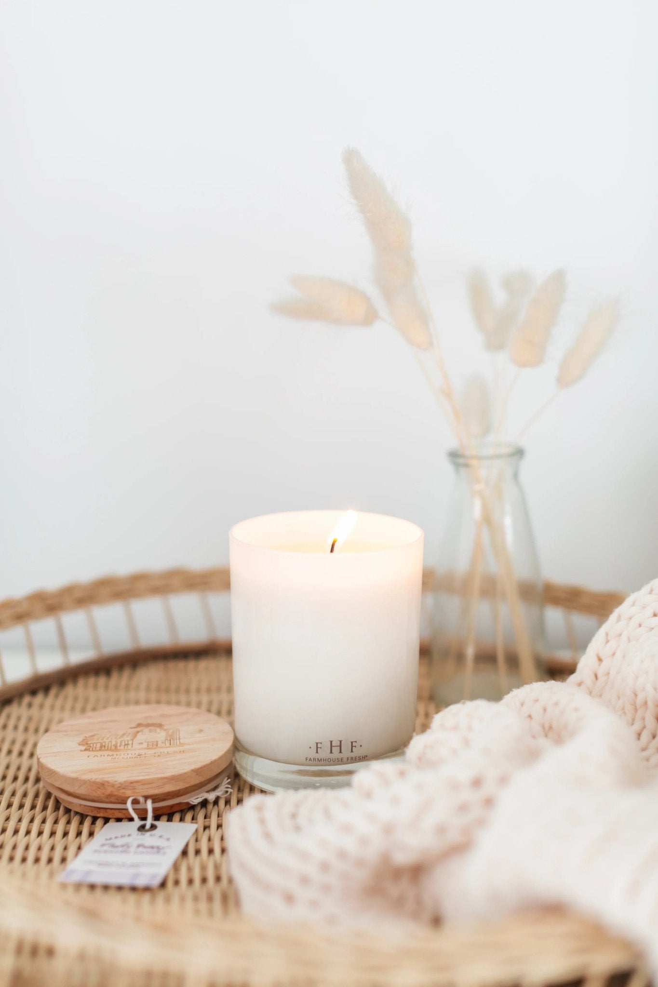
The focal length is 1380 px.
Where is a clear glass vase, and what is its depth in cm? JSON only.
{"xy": [486, 583], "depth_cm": 68.3}
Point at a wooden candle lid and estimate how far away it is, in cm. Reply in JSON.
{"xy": [135, 758], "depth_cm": 58.1}
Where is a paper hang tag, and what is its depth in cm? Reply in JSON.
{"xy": [129, 855], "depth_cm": 53.3}
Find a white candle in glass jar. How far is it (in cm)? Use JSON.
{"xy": [325, 636], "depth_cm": 56.3}
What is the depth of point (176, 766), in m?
0.574
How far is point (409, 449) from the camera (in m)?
0.791
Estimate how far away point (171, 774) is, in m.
0.567
